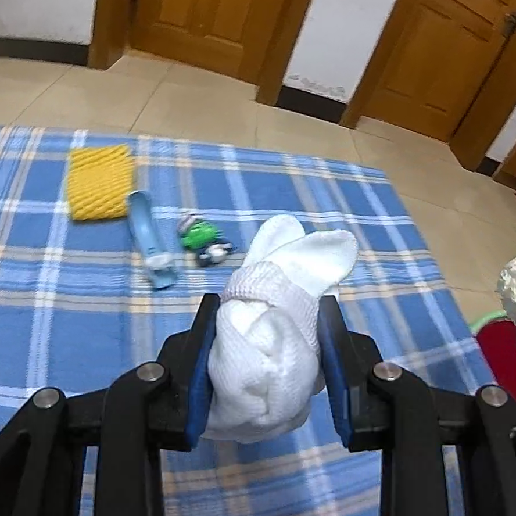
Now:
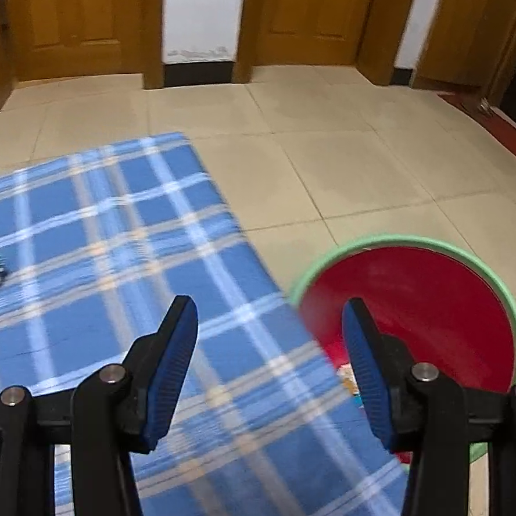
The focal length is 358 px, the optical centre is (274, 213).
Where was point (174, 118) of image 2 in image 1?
[280, 140]
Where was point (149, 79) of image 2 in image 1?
[263, 94]
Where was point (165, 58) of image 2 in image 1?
[286, 80]
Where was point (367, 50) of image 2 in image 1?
[464, 132]
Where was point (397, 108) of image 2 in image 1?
[478, 196]
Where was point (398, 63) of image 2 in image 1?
[489, 153]
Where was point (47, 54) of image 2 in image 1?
[168, 34]
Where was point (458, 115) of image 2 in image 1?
out of view
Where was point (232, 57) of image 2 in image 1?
[347, 100]
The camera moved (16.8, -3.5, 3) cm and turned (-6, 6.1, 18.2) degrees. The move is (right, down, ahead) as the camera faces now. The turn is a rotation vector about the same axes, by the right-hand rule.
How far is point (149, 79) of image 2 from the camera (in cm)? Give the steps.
In image 1: (263, 94)
Lens distortion: too large to triangulate
Depth ≈ 156.9 cm
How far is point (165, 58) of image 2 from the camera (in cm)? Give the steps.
In image 1: (286, 80)
Lens distortion: too large to triangulate
Depth ≈ 152.2 cm
